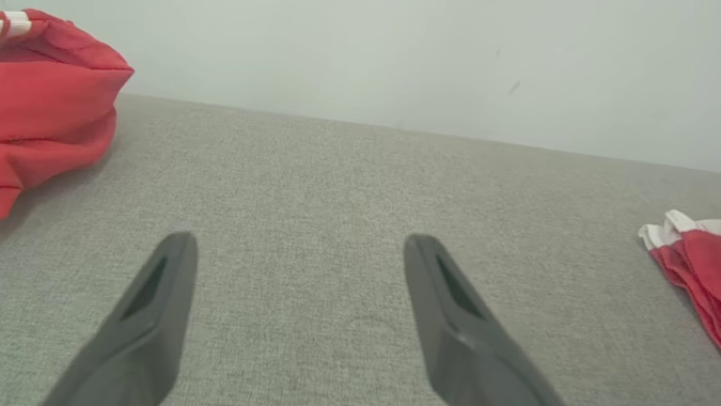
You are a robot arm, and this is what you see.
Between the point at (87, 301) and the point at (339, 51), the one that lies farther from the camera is the point at (339, 51).
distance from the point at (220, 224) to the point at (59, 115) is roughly 10.2 cm
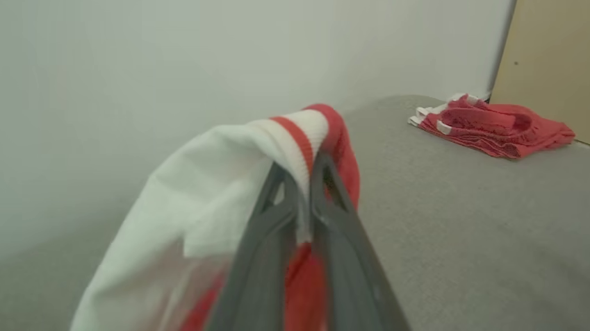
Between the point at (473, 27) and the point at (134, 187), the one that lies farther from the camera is the point at (473, 27).
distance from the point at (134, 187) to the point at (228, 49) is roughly 26.6 cm
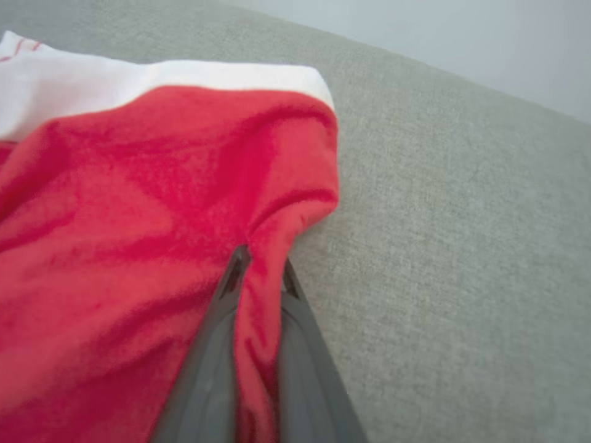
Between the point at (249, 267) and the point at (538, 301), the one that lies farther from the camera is the point at (538, 301).
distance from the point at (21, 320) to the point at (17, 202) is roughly 4.7 cm
